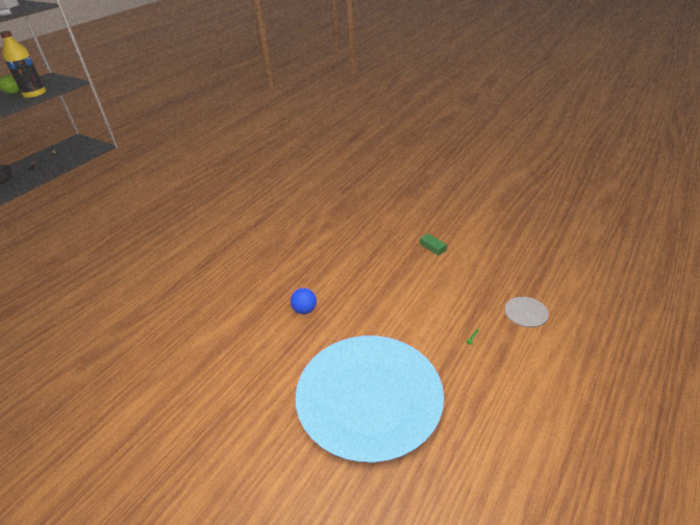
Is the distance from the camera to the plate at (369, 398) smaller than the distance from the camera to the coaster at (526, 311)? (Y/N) Y.
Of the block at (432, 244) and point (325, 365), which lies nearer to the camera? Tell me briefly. I'd say point (325, 365).
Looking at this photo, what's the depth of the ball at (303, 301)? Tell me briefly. Roughly 100.4 cm from the viewpoint.
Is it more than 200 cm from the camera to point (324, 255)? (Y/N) N.
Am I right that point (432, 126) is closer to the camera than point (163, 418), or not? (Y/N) N.
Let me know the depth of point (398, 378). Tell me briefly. I'd say 89.4 cm.
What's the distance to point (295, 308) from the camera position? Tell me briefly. About 101.3 cm.
